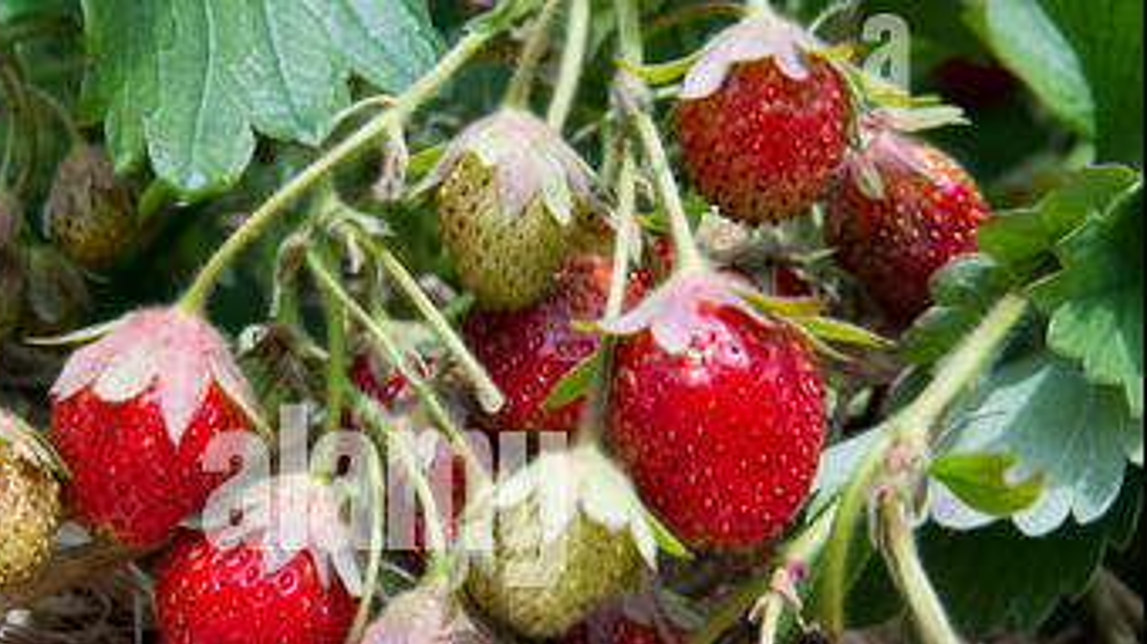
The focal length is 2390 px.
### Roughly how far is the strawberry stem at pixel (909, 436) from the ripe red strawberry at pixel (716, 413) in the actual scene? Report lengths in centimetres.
2.6 cm

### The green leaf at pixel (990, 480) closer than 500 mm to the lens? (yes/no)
Yes

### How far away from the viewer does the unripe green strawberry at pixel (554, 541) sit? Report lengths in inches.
13.0 in

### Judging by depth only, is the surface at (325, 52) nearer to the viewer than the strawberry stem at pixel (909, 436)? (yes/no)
No

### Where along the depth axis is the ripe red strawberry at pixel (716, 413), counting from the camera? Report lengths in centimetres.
33.2 cm

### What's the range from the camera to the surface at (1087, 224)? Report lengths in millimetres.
357 mm

